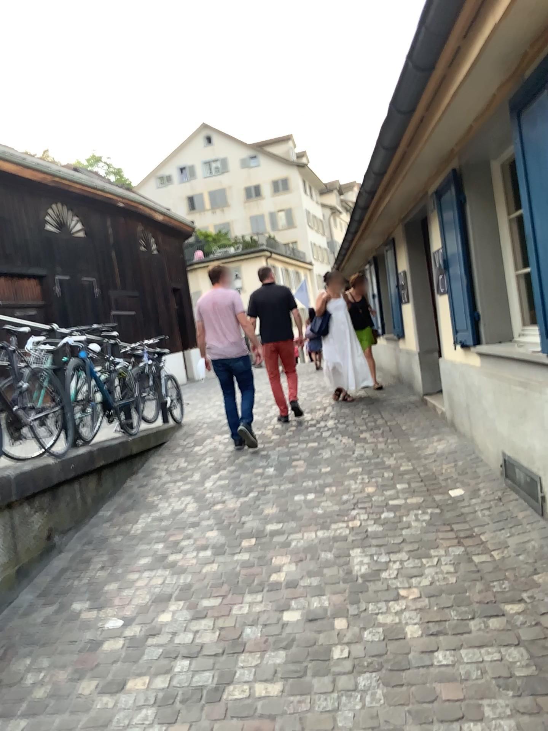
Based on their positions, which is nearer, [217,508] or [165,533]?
[165,533]

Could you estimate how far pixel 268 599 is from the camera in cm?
301

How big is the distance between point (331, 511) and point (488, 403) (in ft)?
4.14

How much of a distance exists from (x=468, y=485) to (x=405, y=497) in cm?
43

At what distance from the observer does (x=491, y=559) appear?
10.1 feet

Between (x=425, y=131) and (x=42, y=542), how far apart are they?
141 inches

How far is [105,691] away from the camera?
2.46 metres

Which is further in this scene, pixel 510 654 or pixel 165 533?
pixel 165 533

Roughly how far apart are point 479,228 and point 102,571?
10.9 ft

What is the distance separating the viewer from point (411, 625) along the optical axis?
262 cm

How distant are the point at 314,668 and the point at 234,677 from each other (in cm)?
32

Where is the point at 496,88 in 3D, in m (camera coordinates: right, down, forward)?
(1.09, -1.35, 3.00)

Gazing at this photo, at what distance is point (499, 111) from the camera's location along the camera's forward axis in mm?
3414

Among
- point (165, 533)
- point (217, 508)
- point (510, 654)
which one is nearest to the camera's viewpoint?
point (510, 654)

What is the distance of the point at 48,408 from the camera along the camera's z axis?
4289 millimetres

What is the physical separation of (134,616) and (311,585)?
895 millimetres

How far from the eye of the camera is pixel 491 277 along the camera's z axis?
418 cm

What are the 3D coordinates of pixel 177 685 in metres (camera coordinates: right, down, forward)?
(-0.39, 1.28, 2.43)

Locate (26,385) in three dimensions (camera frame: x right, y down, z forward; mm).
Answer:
(-1606, 142, 3926)

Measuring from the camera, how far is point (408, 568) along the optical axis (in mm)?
3129

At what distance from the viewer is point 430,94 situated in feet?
10.7

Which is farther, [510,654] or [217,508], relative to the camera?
[217,508]

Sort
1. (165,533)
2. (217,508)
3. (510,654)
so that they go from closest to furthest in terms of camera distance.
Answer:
(510,654) < (165,533) < (217,508)
